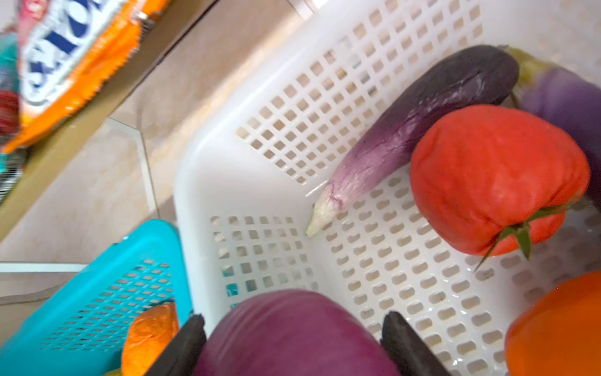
**Question:** What's the depth to point (172, 308), in centimeters? Number only.
**Answer:** 24.9

**Question:** Distance of point (291, 270) from the lens, in centimeters? Number only.
**Answer:** 20.6

**Question:** dist point (461, 313) to point (291, 270), in centimeters? Number only.
**Answer:** 11.1

**Question:** Which of point (591, 151) and point (461, 313) is at the front, depth-wise?
**Answer:** point (591, 151)

**Question:** Please tell me the depth of point (136, 158) as seen from the camera. Report lengths in centimeters. Number only.
**Answer:** 40.4

**Question:** Report the depth value at point (415, 27). Report lengths in centimeters. Number only.
**Answer:** 16.6

**Question:** Compute the depth of point (436, 213) in camera coordinates. Report lengths in centimeters. Number only.
**Answer:** 14.5

